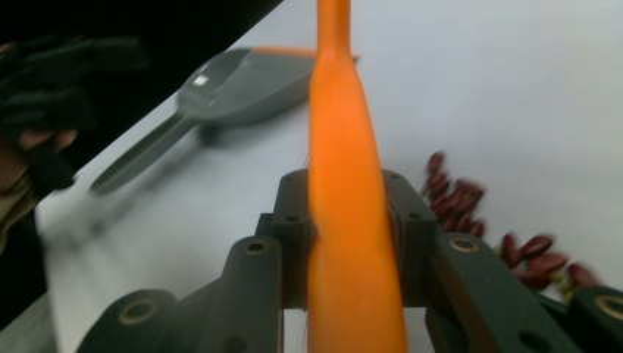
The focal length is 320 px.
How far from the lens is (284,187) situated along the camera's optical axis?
0.096 m

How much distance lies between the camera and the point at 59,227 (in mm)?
337

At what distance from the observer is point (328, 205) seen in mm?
84

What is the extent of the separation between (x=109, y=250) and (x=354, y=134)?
0.269m

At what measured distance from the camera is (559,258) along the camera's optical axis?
13.2 cm

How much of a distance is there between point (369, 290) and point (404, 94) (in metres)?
0.201

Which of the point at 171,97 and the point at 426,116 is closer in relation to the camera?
the point at 426,116

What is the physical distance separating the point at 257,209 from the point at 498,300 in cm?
18.8

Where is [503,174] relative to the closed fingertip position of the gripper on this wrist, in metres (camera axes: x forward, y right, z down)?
(0.055, 0.093, -0.007)

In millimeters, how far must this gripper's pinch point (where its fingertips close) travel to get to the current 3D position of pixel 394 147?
113

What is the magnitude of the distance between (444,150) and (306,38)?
0.260m

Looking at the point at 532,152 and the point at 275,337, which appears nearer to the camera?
the point at 275,337

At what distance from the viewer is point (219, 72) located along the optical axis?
1.297 ft

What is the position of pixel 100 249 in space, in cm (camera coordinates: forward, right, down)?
(27.8, -18.4, 6.5)

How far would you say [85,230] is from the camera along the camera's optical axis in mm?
309

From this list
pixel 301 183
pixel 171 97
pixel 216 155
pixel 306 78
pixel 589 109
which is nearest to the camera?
pixel 301 183

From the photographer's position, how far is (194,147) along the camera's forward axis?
0.324m

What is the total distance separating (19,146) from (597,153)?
384 mm

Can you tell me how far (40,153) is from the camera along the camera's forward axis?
0.260 meters

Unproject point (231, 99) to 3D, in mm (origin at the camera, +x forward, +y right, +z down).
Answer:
(356, -89, -85)

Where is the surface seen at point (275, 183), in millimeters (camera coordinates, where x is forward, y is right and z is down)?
(238, -26, 6)

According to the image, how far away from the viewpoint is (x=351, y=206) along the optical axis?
0.273 feet

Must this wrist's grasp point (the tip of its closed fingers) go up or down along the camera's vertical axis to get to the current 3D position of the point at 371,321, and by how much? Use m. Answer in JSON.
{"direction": "down", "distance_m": 0.024}

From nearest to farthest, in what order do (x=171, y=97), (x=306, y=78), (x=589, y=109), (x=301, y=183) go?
(x=301, y=183) < (x=589, y=109) < (x=306, y=78) < (x=171, y=97)

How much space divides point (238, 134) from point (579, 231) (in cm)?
25.8

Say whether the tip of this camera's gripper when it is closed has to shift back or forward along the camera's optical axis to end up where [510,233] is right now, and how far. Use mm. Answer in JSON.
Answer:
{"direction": "forward", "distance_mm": 35}
